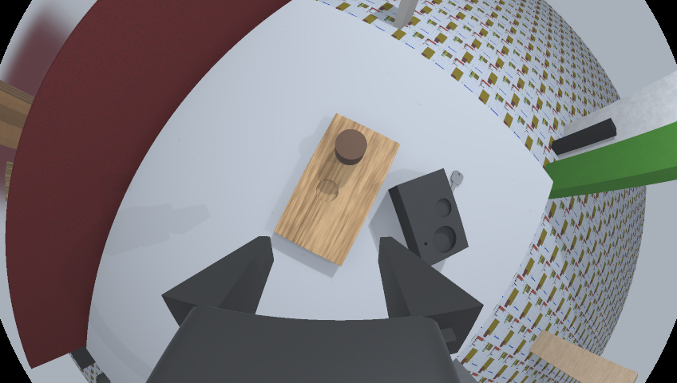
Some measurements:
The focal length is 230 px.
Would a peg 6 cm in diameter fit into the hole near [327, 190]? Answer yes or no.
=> no
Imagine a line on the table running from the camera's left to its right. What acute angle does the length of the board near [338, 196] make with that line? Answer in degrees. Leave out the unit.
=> 63
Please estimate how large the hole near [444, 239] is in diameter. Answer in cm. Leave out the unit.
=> 4
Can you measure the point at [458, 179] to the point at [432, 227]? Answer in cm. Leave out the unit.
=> 11
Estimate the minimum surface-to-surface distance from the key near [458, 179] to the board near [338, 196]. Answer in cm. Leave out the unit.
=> 10
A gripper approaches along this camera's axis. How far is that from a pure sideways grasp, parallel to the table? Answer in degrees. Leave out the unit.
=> 84
